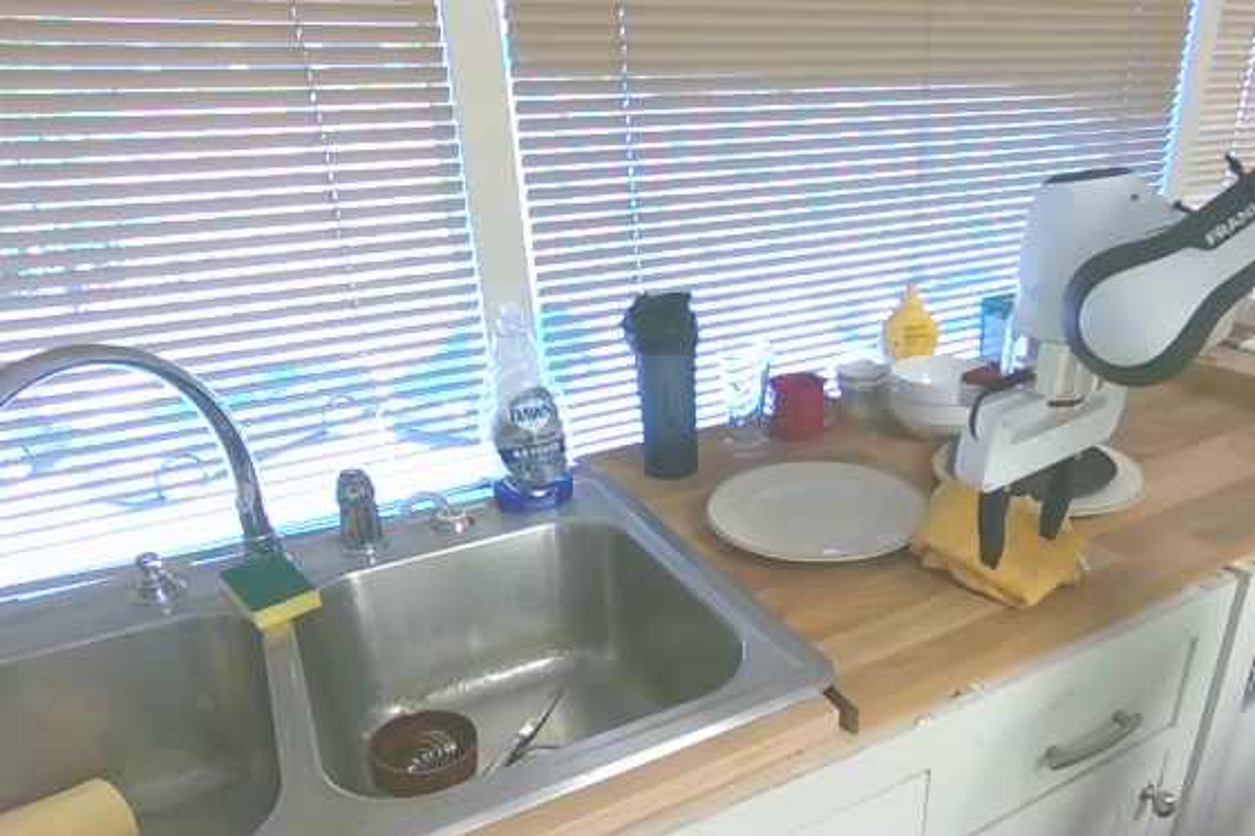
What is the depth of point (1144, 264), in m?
0.59
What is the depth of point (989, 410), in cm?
74.1
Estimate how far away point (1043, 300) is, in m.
0.72
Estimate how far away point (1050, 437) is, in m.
0.79
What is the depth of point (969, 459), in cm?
75.9
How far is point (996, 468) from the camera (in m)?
0.76
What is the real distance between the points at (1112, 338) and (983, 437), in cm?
15.4
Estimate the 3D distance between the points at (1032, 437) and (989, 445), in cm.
5.6
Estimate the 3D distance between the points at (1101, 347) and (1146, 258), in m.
0.06
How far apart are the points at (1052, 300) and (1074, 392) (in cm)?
8.2
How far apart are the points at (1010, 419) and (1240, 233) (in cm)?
22.6
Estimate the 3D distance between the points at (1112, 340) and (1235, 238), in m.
0.09
